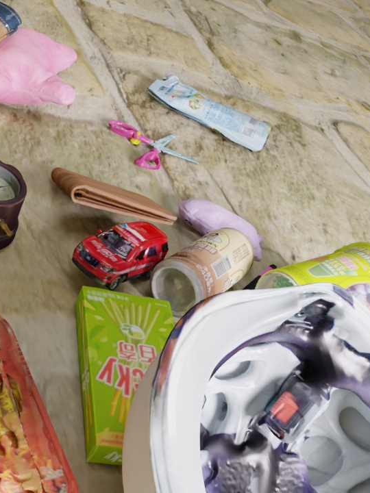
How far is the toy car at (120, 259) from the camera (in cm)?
59.2
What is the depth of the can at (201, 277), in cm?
61.9
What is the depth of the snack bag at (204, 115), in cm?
94.3
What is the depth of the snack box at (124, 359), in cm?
50.6
